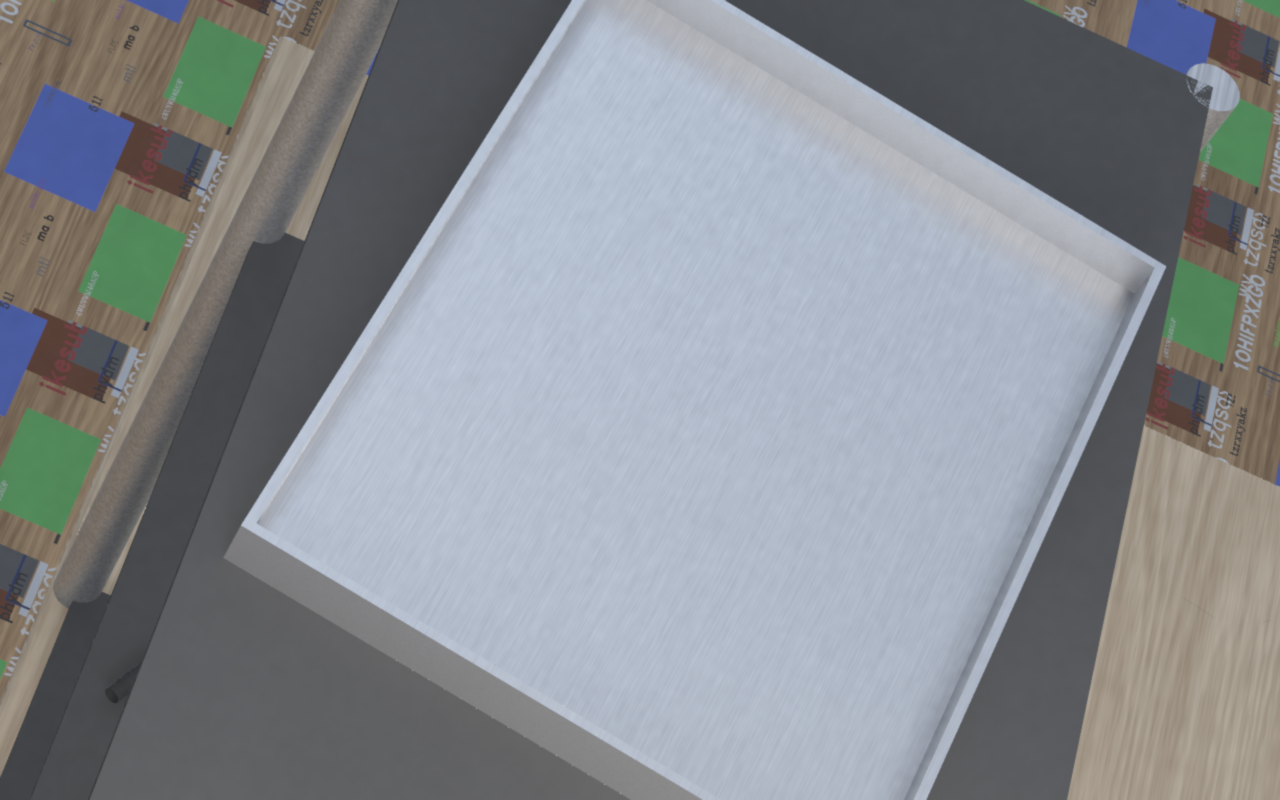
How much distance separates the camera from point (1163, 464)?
225.1 centimetres

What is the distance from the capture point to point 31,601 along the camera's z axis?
289.7 centimetres

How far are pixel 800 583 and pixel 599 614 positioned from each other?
73 millimetres

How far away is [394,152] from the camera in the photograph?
1394mm

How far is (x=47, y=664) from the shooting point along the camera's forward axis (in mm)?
1924

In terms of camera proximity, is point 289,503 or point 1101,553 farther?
point 1101,553

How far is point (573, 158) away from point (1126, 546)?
85.3cm

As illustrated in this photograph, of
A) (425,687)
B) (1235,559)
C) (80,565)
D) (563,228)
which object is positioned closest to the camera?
(425,687)

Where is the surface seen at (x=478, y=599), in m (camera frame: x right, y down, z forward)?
(-0.050, 0.061, 1.303)

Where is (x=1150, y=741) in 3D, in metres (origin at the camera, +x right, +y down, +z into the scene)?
(0.258, 0.173, 2.143)

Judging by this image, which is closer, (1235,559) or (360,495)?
(360,495)

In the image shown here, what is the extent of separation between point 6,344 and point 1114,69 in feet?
5.235

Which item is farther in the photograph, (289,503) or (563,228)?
(563,228)

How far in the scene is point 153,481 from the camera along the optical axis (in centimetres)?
187.2

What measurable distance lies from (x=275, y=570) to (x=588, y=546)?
0.108 metres

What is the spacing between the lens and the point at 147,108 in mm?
3172

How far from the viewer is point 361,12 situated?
161.2cm

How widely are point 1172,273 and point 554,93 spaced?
0.765ft

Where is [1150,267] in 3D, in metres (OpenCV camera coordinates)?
(0.176, -0.046, 1.466)

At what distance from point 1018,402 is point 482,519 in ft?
0.690

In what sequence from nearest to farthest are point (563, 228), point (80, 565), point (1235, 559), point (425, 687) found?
1. point (425, 687)
2. point (563, 228)
3. point (80, 565)
4. point (1235, 559)

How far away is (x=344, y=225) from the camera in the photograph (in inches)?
53.93

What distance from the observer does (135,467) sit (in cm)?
186.1
